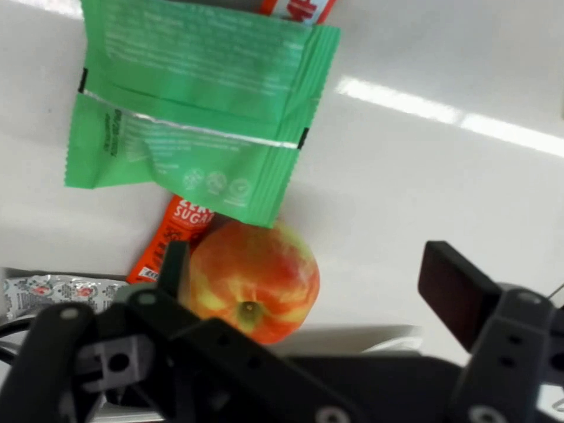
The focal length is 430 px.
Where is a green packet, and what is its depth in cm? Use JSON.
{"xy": [204, 78], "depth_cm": 16.0}
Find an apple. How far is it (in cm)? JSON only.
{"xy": [254, 268], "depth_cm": 19.8}
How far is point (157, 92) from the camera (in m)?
0.159
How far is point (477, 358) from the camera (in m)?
0.086
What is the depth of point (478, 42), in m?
0.186
